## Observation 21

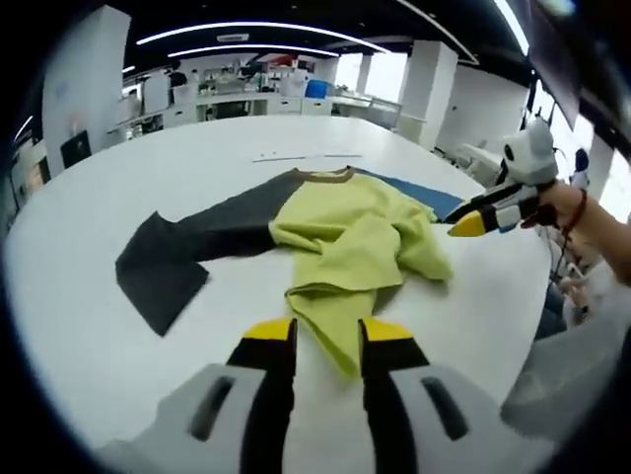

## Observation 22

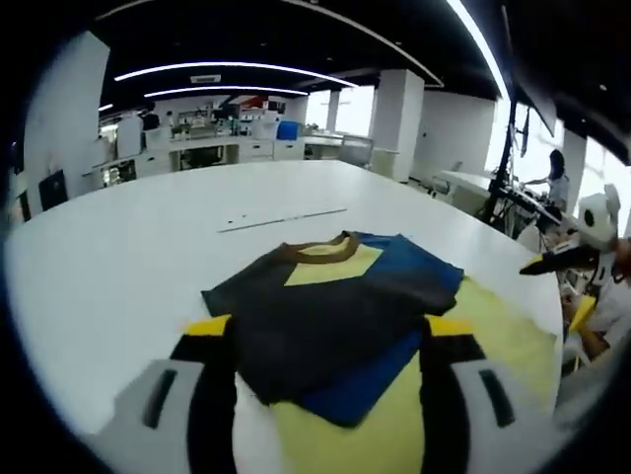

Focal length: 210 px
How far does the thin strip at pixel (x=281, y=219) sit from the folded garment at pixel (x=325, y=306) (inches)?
About 9.3 inches, straight-line.
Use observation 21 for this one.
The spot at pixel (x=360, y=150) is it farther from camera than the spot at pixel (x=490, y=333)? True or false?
true
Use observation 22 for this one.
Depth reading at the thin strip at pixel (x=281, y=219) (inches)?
It's roughly 16.3 inches from the lens.
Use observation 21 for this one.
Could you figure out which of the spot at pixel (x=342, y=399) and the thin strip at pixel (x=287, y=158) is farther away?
The thin strip at pixel (x=287, y=158) is more distant.
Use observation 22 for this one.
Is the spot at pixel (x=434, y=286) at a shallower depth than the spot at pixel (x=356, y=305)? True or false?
false
